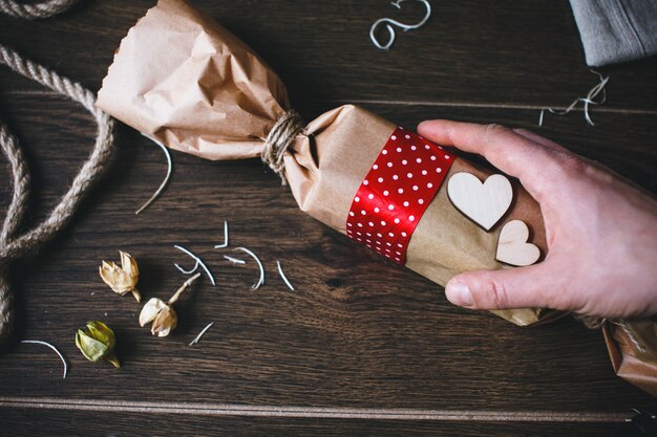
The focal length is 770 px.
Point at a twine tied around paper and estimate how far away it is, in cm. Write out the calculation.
Location: (281, 141)
Edge pixels: (274, 172), (292, 109)
Apparent size = √((292 - 274)² + (172 - 109)²) = 66 px
Real size ≈ 4.0 cm
Distance from the camera = focal length · real size / apparent size = 770 · 4.0 / 66 = 46.7 cm
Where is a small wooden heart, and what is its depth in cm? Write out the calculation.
Location: (481, 197)
Edge pixels: (447, 187), (508, 206)
Apparent size = √((508 - 447)² + (206 - 187)²) = 64 px
Real size ≈ 3.8 cm
Distance from the camera = focal length · real size / apparent size = 770 · 3.8 / 64 = 45.7 cm
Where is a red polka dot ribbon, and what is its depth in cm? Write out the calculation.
Location: (397, 193)
Edge pixels: (369, 247), (424, 139)
Apparent size = √((424 - 369)² + (247 - 139)²) = 121 px
Real size ≈ 7.1 cm
Distance from the camera = focal length · real size / apparent size = 770 · 7.1 / 121 = 45.2 cm
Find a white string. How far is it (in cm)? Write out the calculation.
Location: (165, 179)
Edge pixels: (138, 214), (164, 145)
Apparent size = √((164 - 138)² + (214 - 145)²) = 74 px
Real size ≈ 5.0 cm
Distance from the camera = focal length · real size / apparent size = 770 · 5.0 / 74 = 52.0 cm
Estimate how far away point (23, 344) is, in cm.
50.0
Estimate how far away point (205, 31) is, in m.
0.466
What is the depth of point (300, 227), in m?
0.510
